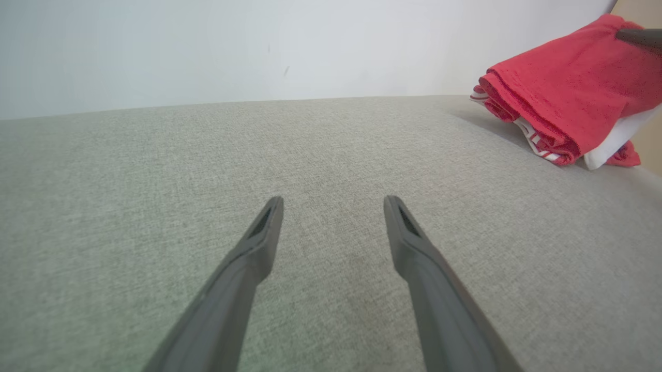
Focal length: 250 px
How far away does the spot at (579,229) sit from the point where this was shot? Answer in a sentence.
The depth is 179 millimeters.
Measure the straight-line distance from the spot at (434,312) to the spot at (460,291). Tell me briefly.
9 millimeters
From the camera, how far is the spot at (482,265)? Tell me briefly.
About 136 millimeters.
How far does the spot at (500,280) sit from the spot at (602,255)? Tell me briefly.
Roughly 99 millimeters.
Less than 40 millimeters between the lens and the spot at (434,312)? Yes or no?
No.
Straight-line distance, the spot at (456,318) to the spot at (579,229)? Answer in a sentence.
The distance is about 196 millimeters.
Could you estimate how far the spot at (456,318) is from the camera? Answer in a sentence.
It's 60 millimeters away.
Camera distance of the spot at (602,255)? Answer in a sentence.
The depth is 159 millimeters.
